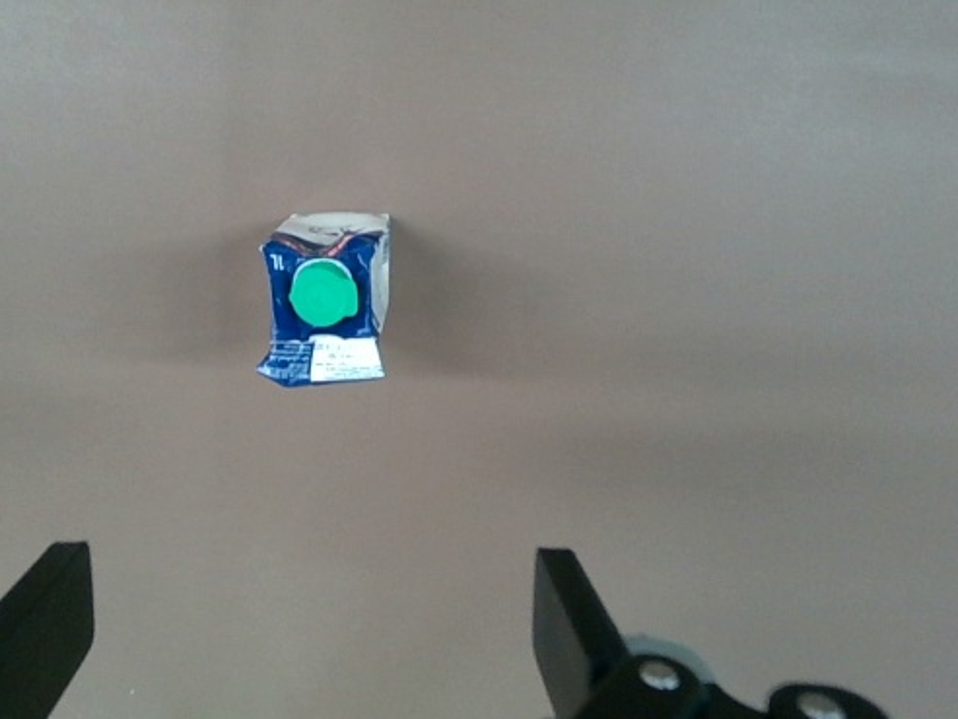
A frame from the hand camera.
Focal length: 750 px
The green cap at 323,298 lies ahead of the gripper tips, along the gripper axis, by 225 millimeters.
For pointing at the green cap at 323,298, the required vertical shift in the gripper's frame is up.
